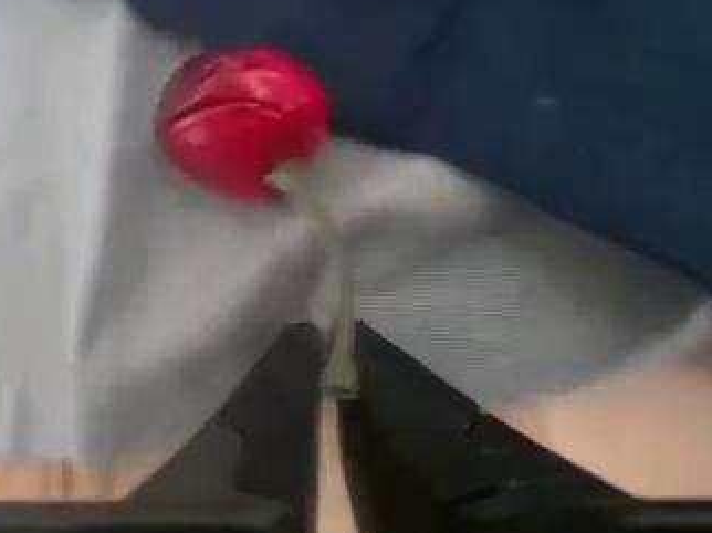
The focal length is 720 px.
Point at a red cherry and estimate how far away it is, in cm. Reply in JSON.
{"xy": [242, 118], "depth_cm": 9.4}
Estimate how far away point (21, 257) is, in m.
0.11
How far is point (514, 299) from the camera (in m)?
0.10
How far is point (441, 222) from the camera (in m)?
0.10
